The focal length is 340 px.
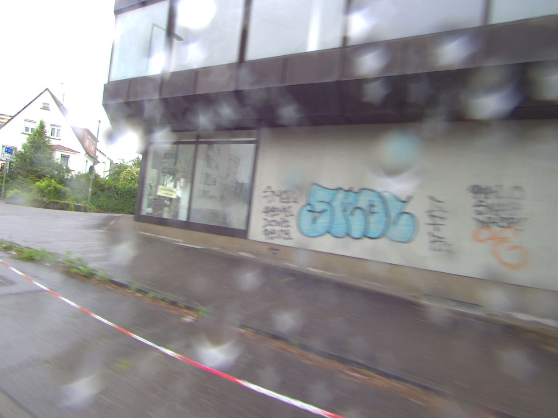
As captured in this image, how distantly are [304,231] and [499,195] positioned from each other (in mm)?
4002

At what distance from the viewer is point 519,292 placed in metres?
6.47

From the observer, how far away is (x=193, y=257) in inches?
318

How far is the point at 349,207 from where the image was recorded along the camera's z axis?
803 cm

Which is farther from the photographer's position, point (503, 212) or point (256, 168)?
point (256, 168)

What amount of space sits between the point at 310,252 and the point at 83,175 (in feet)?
113

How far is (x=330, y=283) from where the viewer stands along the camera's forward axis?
7.41m

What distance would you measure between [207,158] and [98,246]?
4.12 m

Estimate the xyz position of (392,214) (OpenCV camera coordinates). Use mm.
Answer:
(2453, 111, 7567)

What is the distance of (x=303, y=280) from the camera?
7.20 metres

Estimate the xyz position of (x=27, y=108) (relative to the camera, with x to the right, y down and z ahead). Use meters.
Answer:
(-25.20, -9.74, 33.51)

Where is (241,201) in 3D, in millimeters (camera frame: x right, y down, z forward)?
(-1258, -229, 11363)

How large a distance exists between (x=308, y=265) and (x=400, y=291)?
2.12 m

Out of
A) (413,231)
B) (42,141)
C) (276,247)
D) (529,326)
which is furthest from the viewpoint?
(42,141)

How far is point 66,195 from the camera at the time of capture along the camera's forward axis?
68.7 feet

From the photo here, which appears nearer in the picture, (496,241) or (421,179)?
(496,241)

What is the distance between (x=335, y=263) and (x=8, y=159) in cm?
3454

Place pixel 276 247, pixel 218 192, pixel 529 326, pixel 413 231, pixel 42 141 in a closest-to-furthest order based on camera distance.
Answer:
pixel 529 326 < pixel 413 231 < pixel 276 247 < pixel 218 192 < pixel 42 141

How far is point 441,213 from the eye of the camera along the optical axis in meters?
7.15

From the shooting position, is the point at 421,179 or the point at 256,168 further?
the point at 256,168

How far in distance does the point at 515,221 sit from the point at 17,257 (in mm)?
9377

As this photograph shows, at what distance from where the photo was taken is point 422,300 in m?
7.01

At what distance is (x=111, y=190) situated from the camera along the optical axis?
110ft
